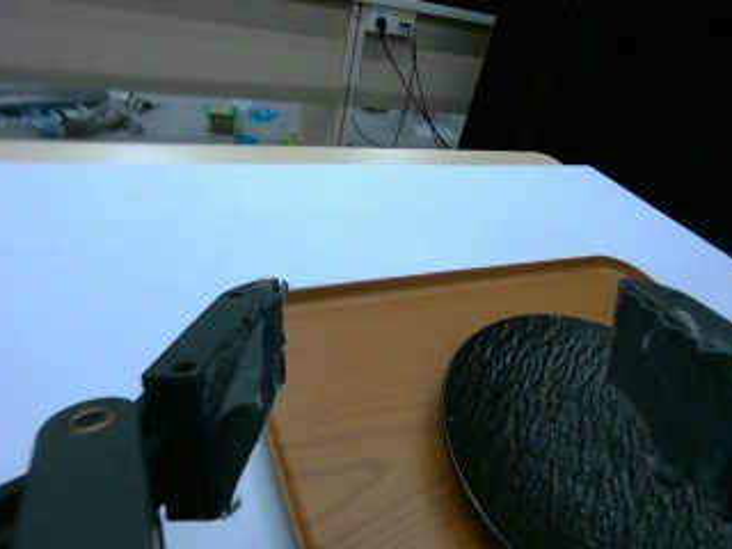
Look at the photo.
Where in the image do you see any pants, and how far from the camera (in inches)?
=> I can't tell, because I don't see any pants.
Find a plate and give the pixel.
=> x=561, y=447
